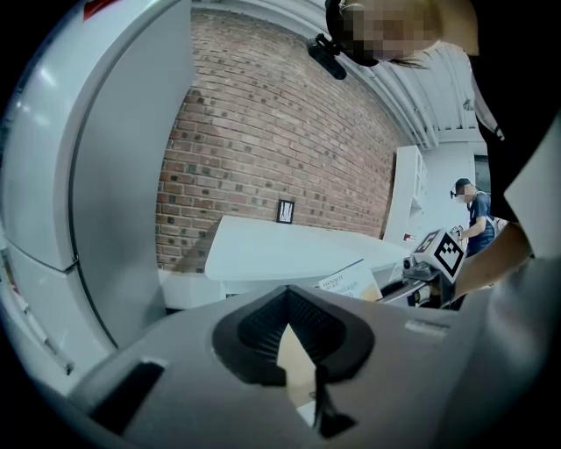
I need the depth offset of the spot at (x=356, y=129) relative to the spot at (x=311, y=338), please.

By about 95.2 cm.

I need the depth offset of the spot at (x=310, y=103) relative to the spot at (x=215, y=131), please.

By about 18.7 cm.

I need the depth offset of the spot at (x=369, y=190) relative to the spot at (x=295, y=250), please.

By about 84.3 cm.

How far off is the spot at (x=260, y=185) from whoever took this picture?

78.0 cm or so.

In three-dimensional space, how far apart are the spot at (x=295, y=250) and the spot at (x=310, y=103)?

About 107.3 cm apart.

